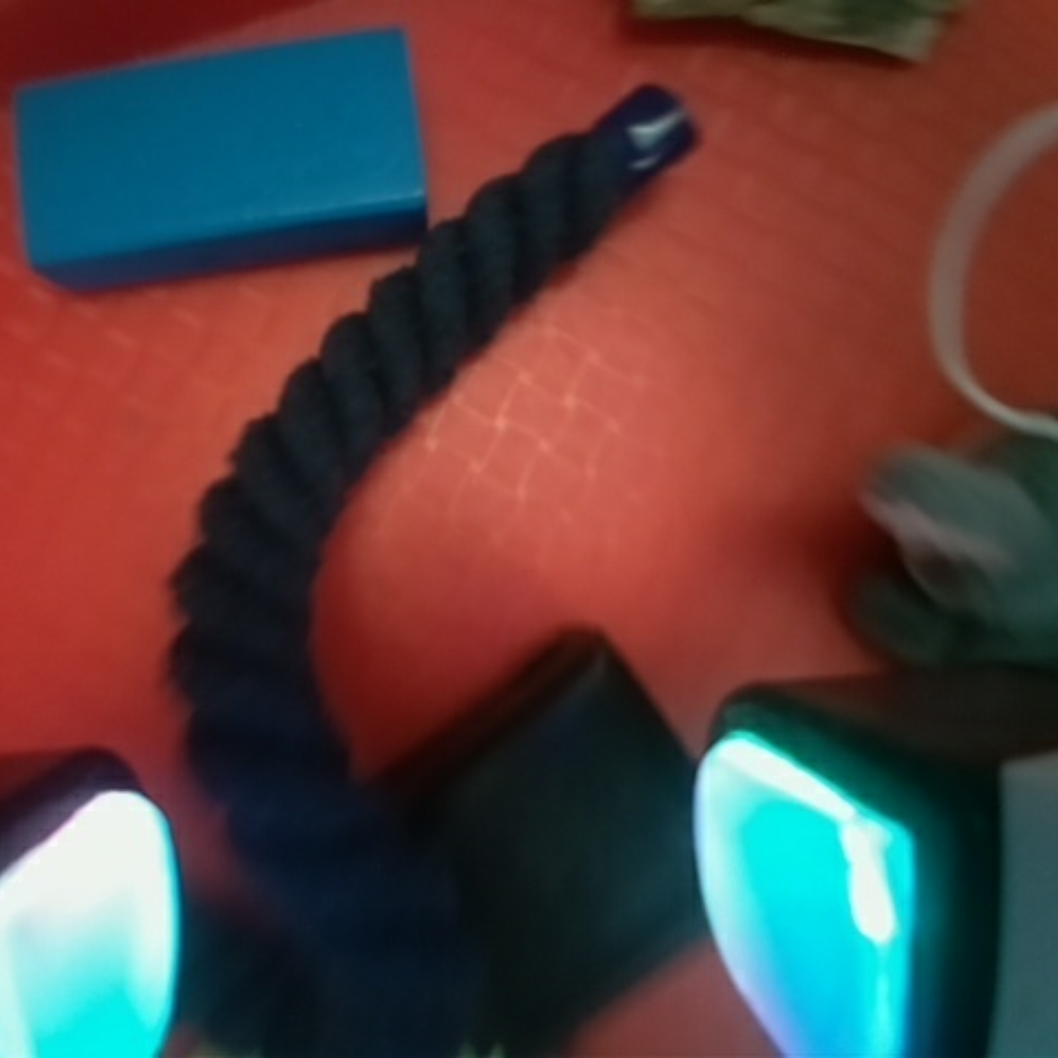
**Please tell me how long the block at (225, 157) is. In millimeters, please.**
60

